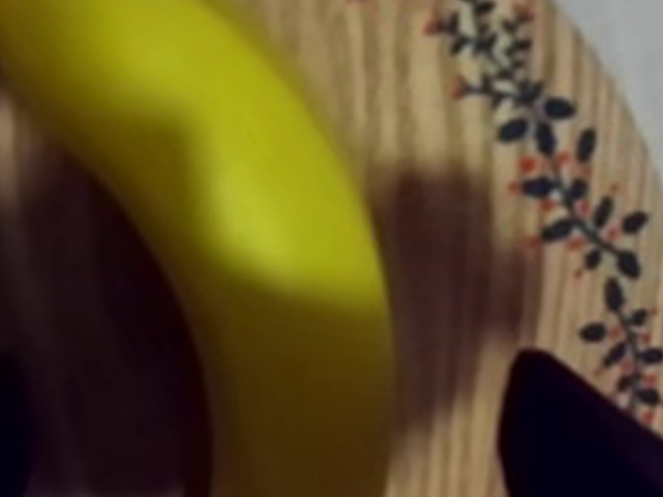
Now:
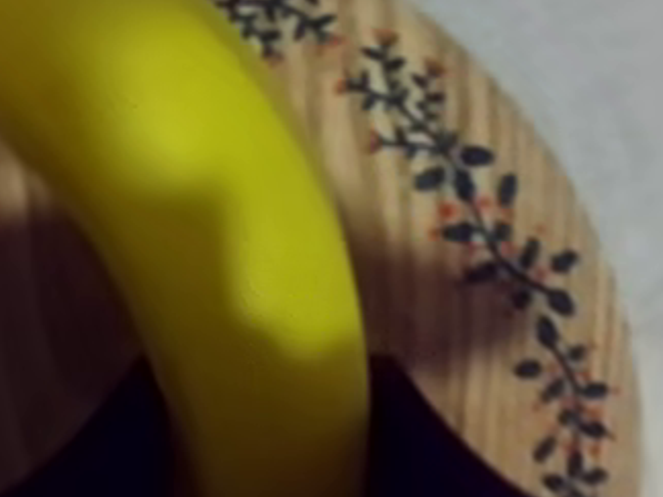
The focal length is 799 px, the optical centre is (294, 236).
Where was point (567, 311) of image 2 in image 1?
[634, 274]
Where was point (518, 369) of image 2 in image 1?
[584, 332]
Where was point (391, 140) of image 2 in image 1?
[478, 87]
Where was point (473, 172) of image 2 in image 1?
[555, 126]
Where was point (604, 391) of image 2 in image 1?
[662, 357]
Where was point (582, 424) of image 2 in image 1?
[638, 390]
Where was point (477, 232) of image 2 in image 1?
[555, 188]
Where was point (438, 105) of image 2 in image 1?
[525, 53]
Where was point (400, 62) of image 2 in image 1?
[490, 5]
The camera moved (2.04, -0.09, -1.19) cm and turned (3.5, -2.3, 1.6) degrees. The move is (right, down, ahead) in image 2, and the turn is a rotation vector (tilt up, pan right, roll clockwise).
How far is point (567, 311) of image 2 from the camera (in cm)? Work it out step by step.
Same point in image 1: (634, 274)
Lens distortion: too large to triangulate
Estimated depth ≈ 17.5 cm
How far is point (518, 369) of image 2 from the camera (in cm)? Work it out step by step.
Same point in image 1: (584, 332)
Lens distortion: too large to triangulate
Estimated depth ≈ 17.5 cm
